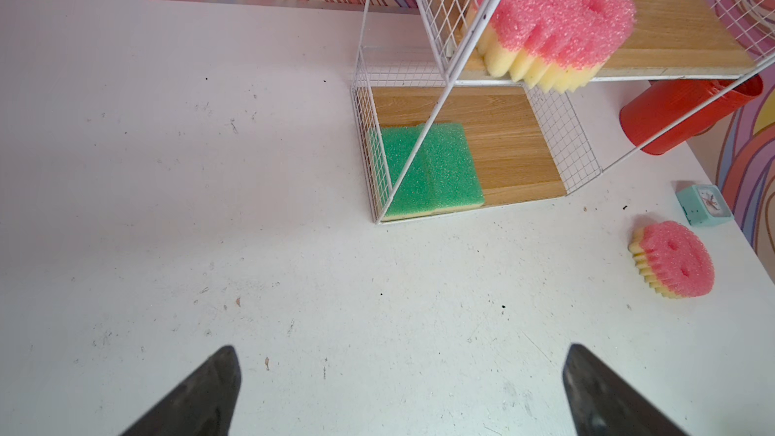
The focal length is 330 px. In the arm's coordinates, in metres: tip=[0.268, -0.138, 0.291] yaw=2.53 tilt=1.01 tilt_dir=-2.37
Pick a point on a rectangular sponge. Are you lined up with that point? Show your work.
Rectangular sponge: at (438, 187)
Where the gripper would land if lowered vertically: (322, 374)
Offset right in the picture ≈ 0.119 m
Offset up in the picture ≈ 0.192 m
Picture right, in the arm's axes = (cos(yaw), sin(yaw)) = (cos(2.53), sin(2.53)) = (-0.819, 0.574)
Picture up, in the arm's axes = (-sin(yaw), cos(yaw)) = (-0.574, -0.819)
Move = offset right × picture right + offset up × picture up = 0.119 × (-0.819, 0.574) + 0.192 × (-0.574, -0.819) = (-0.208, -0.089) m
New position = tip + move = (0.268, -0.138) + (-0.208, -0.089) = (0.060, -0.227) m
Distance to move = √((-0.208)² + (-0.089)²) = 0.226 m
Lined up (within 0.02 m)? 0.226 ≥ 0.02, so no
